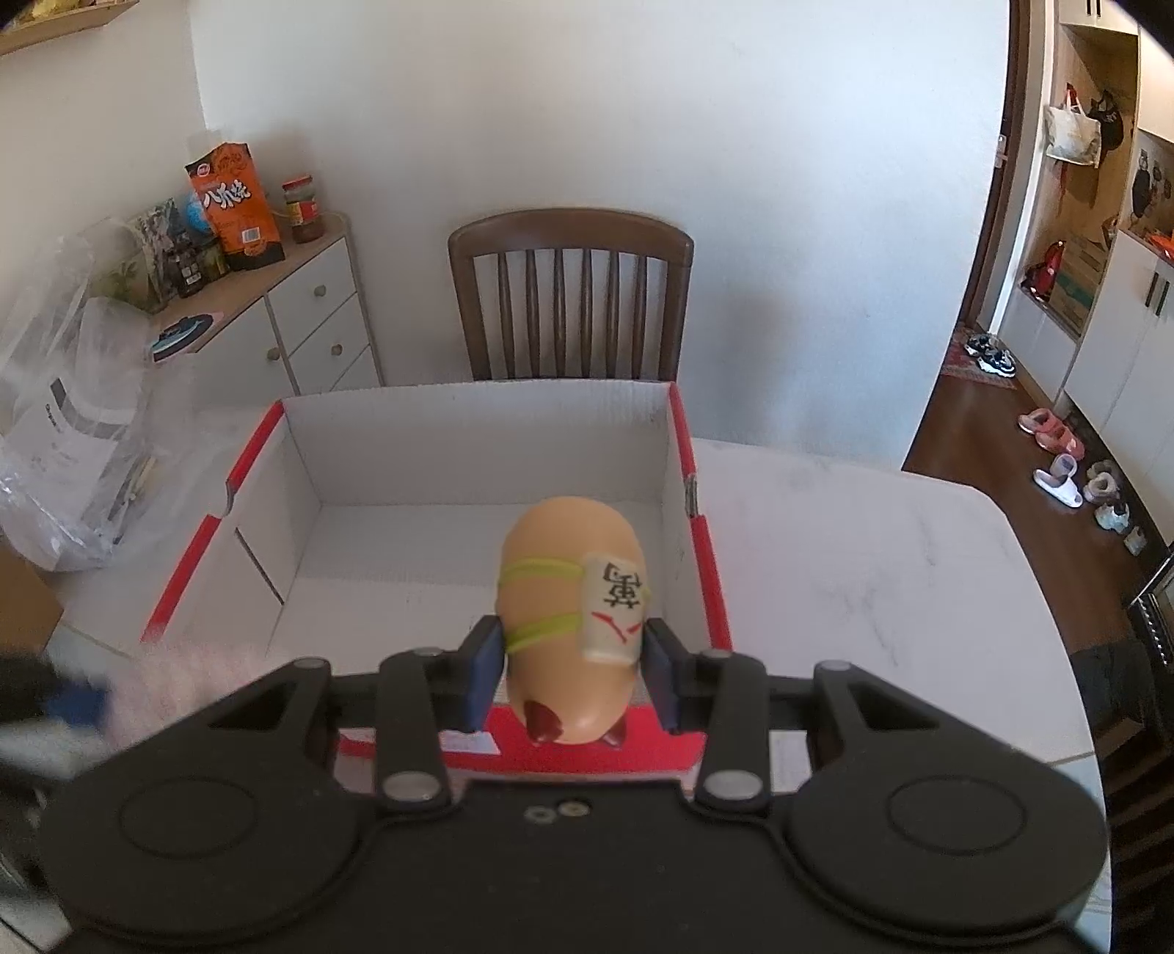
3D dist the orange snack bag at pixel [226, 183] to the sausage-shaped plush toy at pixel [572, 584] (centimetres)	105.8
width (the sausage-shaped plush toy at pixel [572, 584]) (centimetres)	3.7
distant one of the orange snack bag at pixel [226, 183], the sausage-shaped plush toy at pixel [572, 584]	orange snack bag
